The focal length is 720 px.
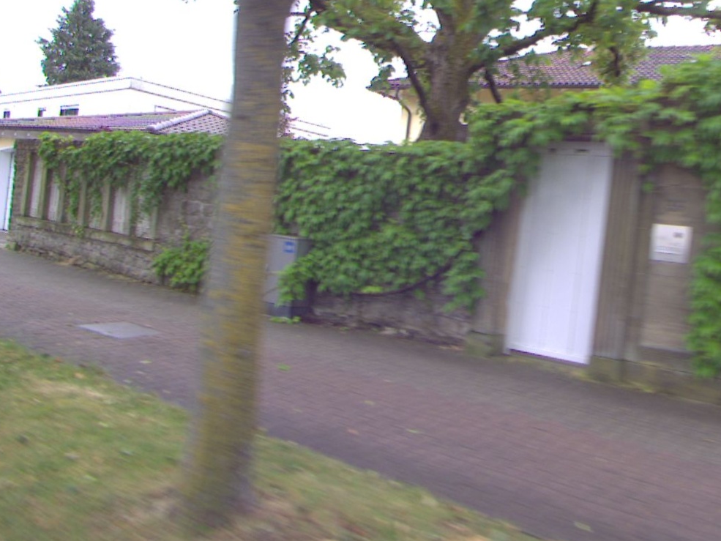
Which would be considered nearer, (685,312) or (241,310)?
(241,310)

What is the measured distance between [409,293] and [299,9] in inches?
217

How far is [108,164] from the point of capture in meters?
12.7

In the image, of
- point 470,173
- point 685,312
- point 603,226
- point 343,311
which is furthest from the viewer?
point 343,311

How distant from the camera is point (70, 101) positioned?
3808 cm

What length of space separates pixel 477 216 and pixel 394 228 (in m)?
1.17

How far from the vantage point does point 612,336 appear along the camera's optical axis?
21.1ft

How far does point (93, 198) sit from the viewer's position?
44.5ft

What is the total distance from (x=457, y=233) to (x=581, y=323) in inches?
67.3

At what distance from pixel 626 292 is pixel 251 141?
4.40 m

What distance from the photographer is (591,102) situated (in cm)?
667

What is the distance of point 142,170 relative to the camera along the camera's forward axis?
1202 cm

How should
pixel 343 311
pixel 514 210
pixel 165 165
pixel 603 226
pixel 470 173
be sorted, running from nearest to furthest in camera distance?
1. pixel 603 226
2. pixel 514 210
3. pixel 470 173
4. pixel 343 311
5. pixel 165 165

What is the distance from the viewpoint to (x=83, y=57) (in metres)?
61.5

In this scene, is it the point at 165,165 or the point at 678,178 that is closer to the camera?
the point at 678,178

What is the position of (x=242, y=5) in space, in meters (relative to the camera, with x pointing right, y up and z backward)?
(-0.47, 1.05, -3.10)

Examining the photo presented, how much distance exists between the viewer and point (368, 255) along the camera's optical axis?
8720mm

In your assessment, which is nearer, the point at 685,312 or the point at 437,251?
the point at 685,312

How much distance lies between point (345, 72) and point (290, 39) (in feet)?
42.5

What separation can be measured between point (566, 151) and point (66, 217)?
10.3 metres

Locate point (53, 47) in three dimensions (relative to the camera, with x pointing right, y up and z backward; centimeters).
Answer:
(-2344, 1680, -6166)

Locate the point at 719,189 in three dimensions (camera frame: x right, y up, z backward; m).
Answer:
(3.02, 0.65, -5.68)

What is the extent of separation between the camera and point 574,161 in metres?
7.11
